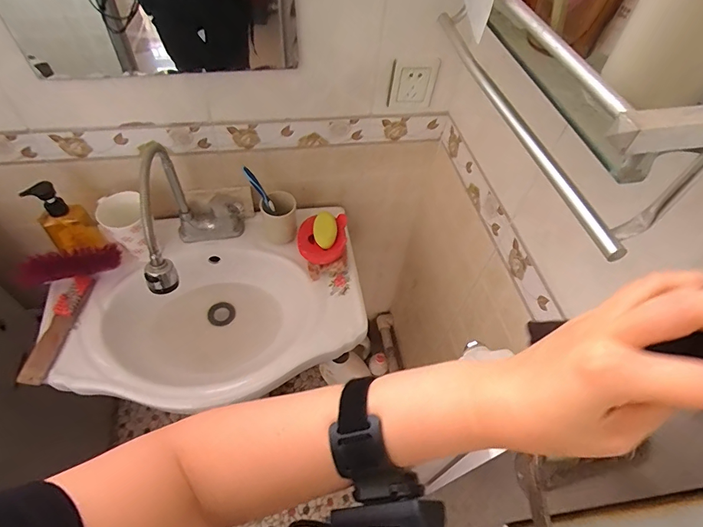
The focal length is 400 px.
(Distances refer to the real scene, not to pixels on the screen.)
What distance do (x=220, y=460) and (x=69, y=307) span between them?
0.65 m

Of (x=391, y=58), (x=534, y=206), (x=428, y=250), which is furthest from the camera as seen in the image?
(x=428, y=250)

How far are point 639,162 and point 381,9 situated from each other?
504 millimetres

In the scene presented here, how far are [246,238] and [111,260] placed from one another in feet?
0.85

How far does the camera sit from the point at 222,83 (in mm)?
669

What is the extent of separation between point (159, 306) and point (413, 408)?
2.424 feet

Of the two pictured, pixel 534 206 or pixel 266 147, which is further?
pixel 266 147

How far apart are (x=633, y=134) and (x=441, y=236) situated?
69.2cm

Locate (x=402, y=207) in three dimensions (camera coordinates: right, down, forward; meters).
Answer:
(0.130, -0.144, 1.034)

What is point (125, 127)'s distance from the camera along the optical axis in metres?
0.71

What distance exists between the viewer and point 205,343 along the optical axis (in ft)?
2.80

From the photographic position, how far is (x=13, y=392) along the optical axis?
0.76m

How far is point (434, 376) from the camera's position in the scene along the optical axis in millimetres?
258

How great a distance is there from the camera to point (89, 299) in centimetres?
77.4

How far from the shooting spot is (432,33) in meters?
0.68

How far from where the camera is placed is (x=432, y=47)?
692 mm

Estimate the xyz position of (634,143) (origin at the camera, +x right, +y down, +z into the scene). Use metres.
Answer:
(0.169, -0.072, 0.242)

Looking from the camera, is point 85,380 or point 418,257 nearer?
point 85,380

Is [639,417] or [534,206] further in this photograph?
[534,206]

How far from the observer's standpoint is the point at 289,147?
80.9 centimetres

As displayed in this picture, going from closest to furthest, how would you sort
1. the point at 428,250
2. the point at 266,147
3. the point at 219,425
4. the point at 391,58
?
the point at 219,425, the point at 391,58, the point at 266,147, the point at 428,250

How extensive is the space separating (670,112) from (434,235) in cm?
70.6

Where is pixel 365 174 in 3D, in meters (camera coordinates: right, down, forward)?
(0.032, -0.203, 0.928)
